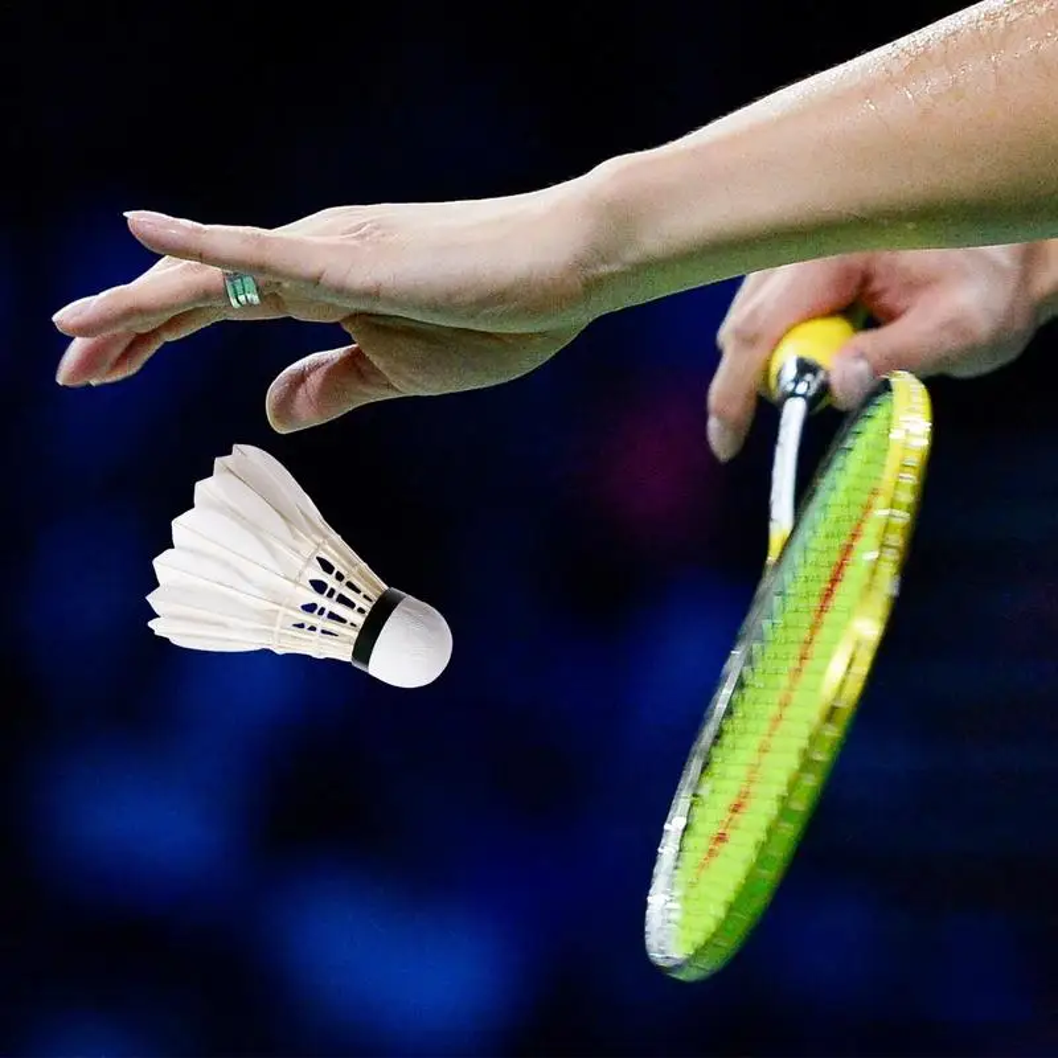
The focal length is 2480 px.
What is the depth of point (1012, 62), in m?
0.47
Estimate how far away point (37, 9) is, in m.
0.90
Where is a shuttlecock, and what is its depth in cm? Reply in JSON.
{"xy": [284, 582], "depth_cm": 66.1}
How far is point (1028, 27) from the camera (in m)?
0.47
